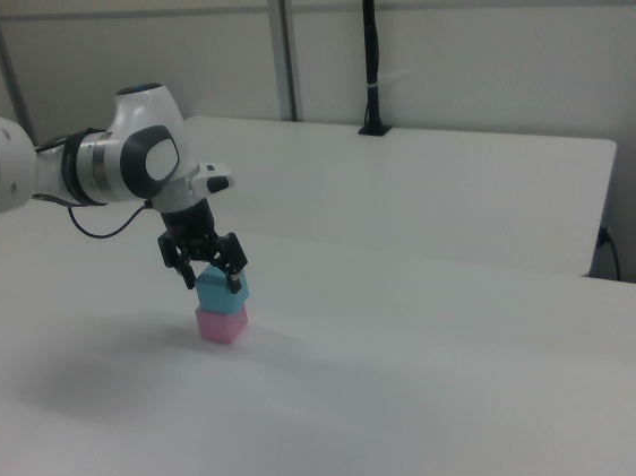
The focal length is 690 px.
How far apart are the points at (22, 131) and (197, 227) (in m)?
0.36
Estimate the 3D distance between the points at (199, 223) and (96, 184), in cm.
18.3
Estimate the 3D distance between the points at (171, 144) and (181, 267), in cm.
25.0
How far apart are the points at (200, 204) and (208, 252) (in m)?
0.08
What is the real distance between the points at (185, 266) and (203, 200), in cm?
14.0
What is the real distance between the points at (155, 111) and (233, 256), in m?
0.25
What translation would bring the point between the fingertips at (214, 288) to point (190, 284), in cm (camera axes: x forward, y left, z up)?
1.6, 4.1, 0.7
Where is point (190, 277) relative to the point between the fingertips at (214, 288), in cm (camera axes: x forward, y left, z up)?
1.5, 4.1, 1.9
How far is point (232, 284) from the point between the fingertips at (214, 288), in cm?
5.3
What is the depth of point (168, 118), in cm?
95.3
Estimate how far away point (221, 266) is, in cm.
107.3
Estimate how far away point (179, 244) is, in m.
1.09
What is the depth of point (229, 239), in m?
1.05
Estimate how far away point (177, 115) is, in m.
0.97
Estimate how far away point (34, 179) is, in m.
0.73
